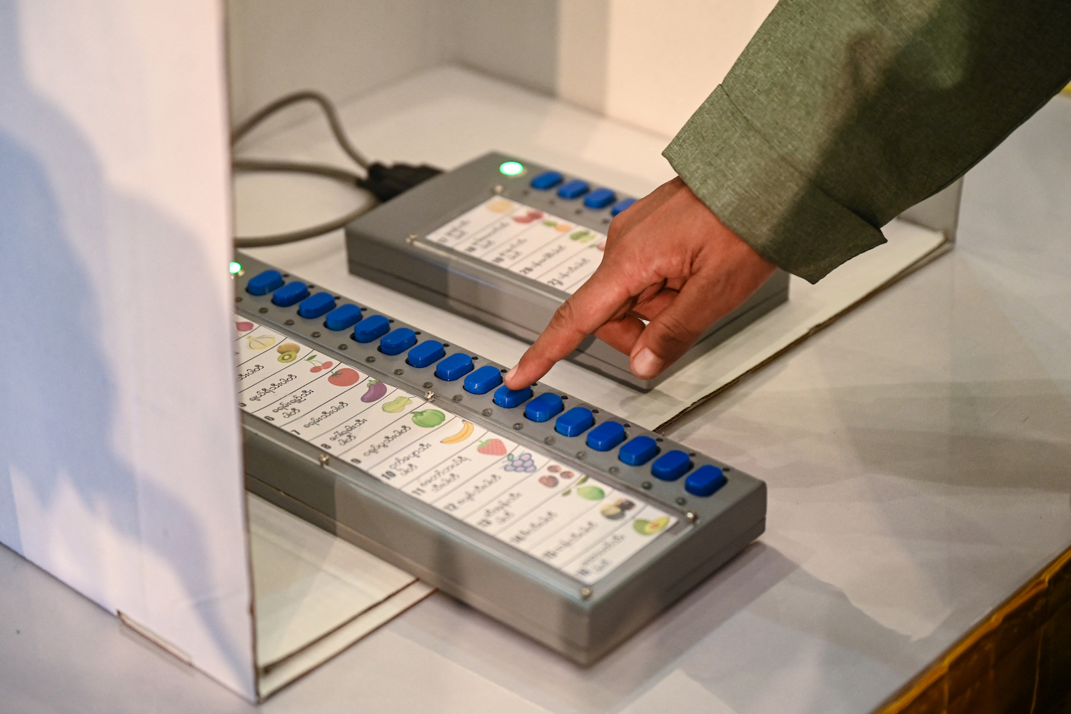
The physical length of the black connector plug at 395,179 comes to roughly 5.8 centimeters.
Measured point to point, the black connector plug at 395,179 and the gray metal casing at 471,547 are 43.5 centimeters apart.
The camera sees the black connector plug at 395,179 at a depth of 127.8 centimeters.
